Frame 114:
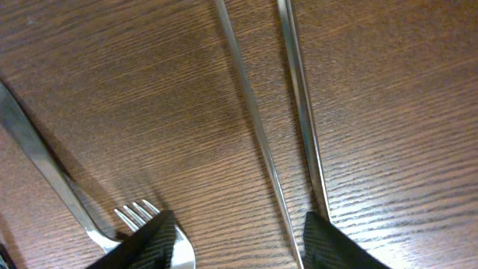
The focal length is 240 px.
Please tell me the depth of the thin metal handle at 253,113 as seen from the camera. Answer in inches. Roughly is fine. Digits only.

6

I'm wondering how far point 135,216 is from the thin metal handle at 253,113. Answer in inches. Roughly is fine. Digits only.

4

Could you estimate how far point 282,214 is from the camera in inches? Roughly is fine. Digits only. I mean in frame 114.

6

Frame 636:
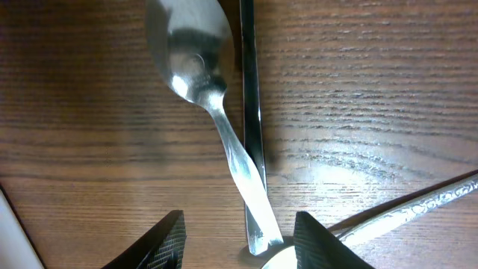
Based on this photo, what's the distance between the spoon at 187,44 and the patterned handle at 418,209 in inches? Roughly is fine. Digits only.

5

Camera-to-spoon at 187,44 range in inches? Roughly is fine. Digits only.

3

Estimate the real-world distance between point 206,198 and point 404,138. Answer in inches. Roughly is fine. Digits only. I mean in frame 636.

4

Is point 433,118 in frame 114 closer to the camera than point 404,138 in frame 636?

No

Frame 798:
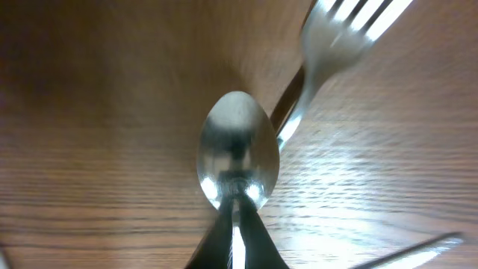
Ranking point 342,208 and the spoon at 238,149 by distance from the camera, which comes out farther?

point 342,208

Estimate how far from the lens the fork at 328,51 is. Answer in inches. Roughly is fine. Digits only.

3

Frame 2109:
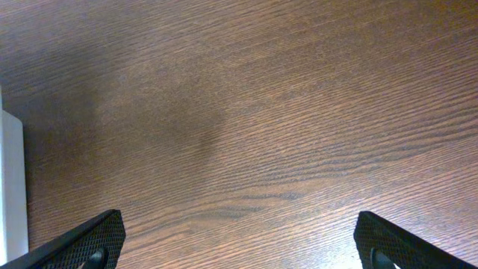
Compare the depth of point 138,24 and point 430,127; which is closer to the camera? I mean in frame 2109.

point 430,127

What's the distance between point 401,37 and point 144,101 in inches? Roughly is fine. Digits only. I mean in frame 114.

6

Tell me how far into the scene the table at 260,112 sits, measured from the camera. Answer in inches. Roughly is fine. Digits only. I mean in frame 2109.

9

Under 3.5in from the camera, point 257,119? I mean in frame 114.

No

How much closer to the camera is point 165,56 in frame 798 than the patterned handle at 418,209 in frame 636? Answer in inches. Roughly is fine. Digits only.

1

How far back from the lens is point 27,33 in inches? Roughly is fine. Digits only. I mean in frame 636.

3

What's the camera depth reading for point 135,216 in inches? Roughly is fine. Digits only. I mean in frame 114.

6

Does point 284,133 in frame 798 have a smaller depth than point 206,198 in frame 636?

Yes

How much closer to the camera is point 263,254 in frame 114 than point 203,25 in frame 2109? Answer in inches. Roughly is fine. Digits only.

4

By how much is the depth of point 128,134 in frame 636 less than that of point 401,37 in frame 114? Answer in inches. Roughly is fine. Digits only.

1

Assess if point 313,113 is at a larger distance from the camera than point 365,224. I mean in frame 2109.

Yes

